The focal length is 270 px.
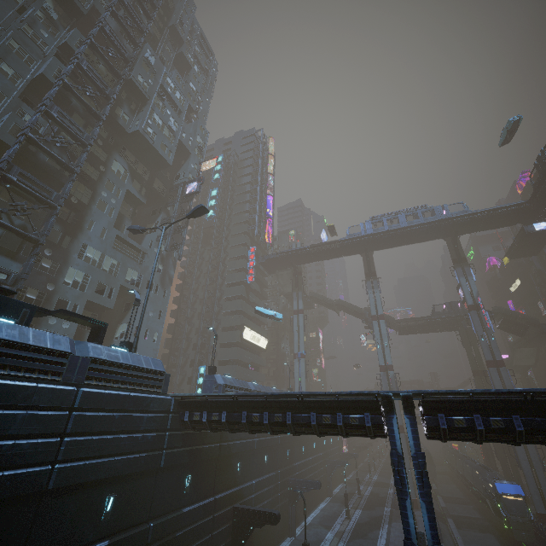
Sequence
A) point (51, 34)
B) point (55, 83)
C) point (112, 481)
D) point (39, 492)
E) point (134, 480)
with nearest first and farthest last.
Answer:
point (39, 492) → point (112, 481) → point (134, 480) → point (55, 83) → point (51, 34)

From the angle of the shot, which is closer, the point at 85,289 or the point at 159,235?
the point at 85,289

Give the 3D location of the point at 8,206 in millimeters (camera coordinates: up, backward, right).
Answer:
(5274, -21500, -20862)

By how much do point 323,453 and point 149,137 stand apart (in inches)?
2109

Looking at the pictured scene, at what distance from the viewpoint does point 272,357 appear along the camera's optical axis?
68312 millimetres

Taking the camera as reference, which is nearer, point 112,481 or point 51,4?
point 112,481

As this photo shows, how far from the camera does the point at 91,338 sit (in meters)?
16.7

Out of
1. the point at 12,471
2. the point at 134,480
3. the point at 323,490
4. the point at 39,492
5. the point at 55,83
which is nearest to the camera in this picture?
the point at 12,471

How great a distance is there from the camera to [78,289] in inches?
1061

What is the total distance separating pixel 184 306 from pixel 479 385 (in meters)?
57.8

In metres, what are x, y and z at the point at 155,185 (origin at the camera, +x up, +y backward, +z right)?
(12.60, -39.34, -16.91)

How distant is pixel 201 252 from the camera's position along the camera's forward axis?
203 feet

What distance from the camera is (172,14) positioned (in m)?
51.2

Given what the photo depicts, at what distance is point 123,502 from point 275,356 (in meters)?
56.2

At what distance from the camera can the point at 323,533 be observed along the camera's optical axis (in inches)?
1153

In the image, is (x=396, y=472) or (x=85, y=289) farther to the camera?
(x=85, y=289)

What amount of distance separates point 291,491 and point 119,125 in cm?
4678

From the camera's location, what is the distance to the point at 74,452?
1147cm

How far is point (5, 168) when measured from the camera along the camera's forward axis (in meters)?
20.5

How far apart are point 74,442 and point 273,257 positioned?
4891 cm

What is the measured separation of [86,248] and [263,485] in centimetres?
2899

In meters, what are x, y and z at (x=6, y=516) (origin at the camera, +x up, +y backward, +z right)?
(-8.40, -9.41, -9.19)

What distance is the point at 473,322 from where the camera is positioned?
44812 mm
